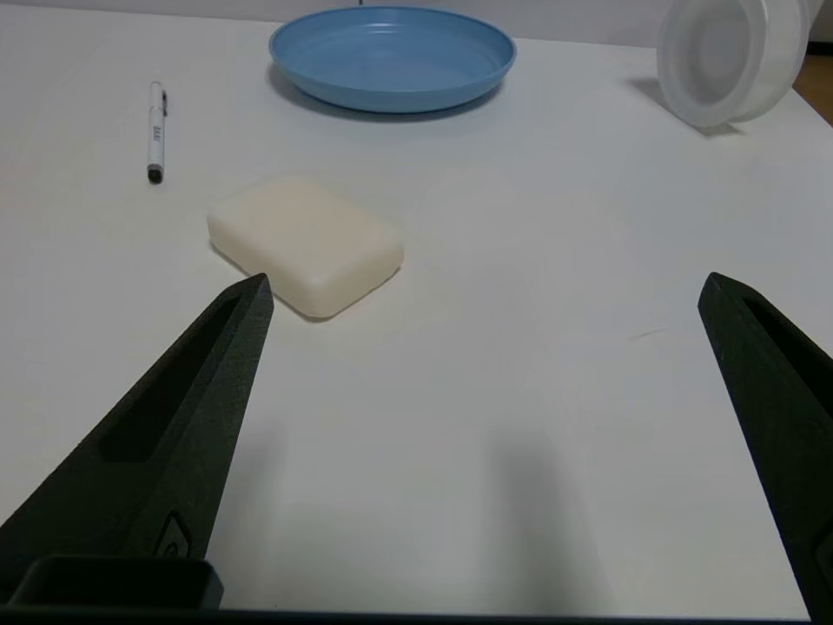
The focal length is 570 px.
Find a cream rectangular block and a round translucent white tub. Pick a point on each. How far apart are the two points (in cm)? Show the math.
Cream rectangular block: pixel (307, 245), depth ≈ 26.2 cm
Round translucent white tub: pixel (730, 55), depth ≈ 41.0 cm
Difference across the image ≈ 31.8 cm
Depth difference = 41.0 - 26.2 = 14.8 cm
Straight-line distance = √(difference across the image² + depth difference²) = √(31.8² + 14.8²) = 35.1 cm
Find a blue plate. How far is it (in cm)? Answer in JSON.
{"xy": [393, 56], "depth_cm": 50.3}
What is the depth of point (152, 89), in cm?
41.5
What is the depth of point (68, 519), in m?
0.064
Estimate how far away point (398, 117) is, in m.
0.424
